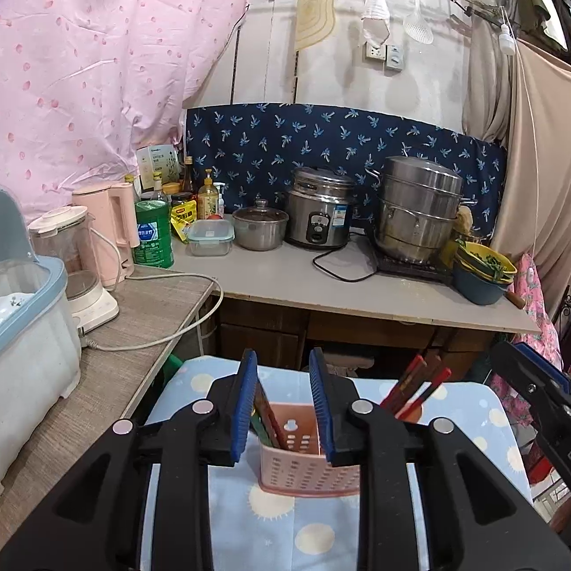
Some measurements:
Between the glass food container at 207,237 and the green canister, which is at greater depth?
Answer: The glass food container
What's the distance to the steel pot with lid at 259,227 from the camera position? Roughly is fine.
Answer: 33 inches
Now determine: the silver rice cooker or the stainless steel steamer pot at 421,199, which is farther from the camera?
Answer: The silver rice cooker
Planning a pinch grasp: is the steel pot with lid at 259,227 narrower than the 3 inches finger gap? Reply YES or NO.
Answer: NO
